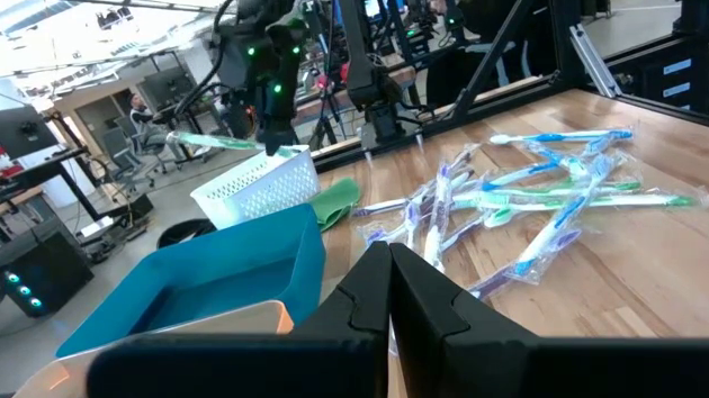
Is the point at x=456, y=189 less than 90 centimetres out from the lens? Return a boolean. True
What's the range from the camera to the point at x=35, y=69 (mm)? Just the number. 4273
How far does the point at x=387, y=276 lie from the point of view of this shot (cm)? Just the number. 8.1
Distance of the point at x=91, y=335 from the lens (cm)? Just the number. 39.5
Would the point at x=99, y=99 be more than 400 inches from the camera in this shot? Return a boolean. False
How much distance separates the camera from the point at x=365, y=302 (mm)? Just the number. 68
